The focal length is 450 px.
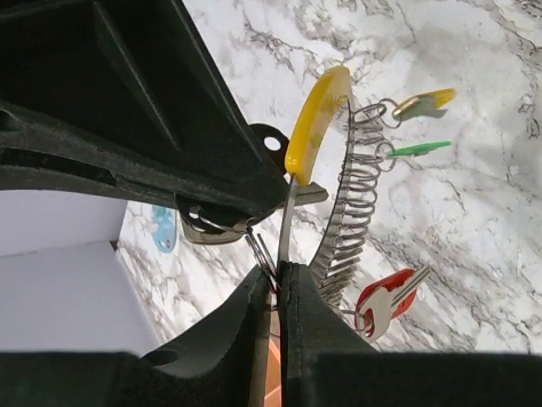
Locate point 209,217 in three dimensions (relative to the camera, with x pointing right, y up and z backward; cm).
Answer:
(-1.9, -0.5, -14.0)

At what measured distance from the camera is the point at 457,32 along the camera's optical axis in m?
0.317

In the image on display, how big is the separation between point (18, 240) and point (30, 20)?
0.768 meters

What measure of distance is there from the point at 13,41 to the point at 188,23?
0.158 feet

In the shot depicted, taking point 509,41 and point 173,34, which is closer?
point 173,34

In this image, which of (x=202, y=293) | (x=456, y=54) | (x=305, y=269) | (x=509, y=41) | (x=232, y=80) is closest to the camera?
(x=305, y=269)

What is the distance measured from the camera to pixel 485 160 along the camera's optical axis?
1.006ft

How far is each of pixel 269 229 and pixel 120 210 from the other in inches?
18.11

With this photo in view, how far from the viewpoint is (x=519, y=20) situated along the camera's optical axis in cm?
28.4

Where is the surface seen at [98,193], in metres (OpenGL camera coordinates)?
(-0.055, 0.003, -0.148)

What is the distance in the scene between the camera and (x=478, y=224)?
0.314 meters

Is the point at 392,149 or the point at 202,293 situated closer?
the point at 392,149

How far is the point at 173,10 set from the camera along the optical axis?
0.143m

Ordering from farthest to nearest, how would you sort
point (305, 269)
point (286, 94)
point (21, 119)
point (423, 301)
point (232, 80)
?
point (232, 80) → point (286, 94) → point (423, 301) → point (305, 269) → point (21, 119)

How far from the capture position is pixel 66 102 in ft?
0.432

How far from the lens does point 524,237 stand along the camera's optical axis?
11.39 inches

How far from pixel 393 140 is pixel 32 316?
644 mm

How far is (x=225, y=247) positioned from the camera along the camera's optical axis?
0.572 m

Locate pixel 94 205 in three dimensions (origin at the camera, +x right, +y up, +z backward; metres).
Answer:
(-0.315, -0.004, -0.824)

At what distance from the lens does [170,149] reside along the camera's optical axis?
0.448ft

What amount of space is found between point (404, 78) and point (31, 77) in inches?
11.39

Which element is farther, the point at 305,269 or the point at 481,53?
the point at 481,53

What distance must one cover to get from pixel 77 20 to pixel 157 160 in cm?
4.5
